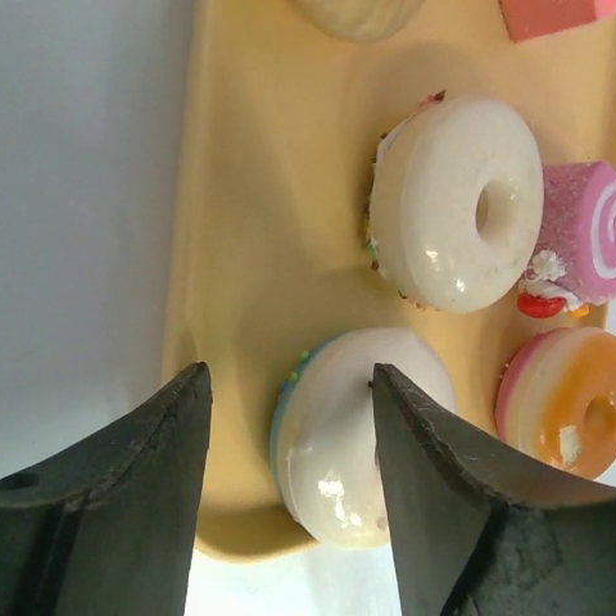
Taking the white donut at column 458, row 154 as zero, is the gripper's sideways error toward the camera's left or right?
Left

If the camera swivels sideways, in which direction, left or right, does the white donut get centred before it is lost?
Right

